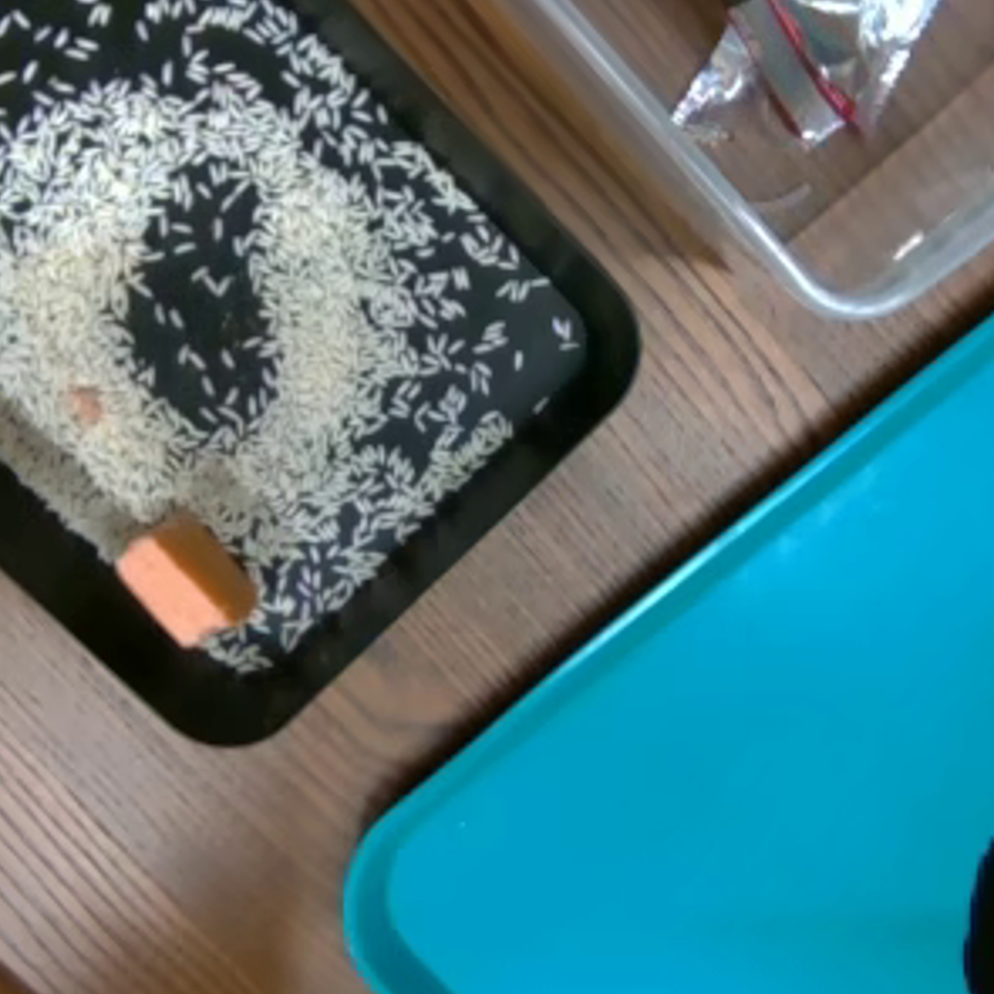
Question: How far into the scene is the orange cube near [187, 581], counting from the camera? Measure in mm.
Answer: 323 mm

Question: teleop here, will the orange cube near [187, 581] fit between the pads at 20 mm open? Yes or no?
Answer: no

